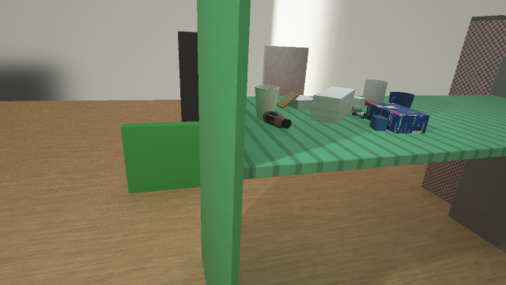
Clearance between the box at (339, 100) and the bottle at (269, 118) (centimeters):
14.8
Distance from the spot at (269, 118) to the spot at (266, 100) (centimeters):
7.5
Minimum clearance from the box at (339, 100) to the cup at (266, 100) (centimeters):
12.6
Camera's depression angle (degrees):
21
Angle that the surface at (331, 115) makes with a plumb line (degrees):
0
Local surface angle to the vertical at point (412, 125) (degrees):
0
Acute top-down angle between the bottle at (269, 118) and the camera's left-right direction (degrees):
54
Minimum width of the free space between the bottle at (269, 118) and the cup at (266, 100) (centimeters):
1.4
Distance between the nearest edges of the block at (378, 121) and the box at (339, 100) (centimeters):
10.0
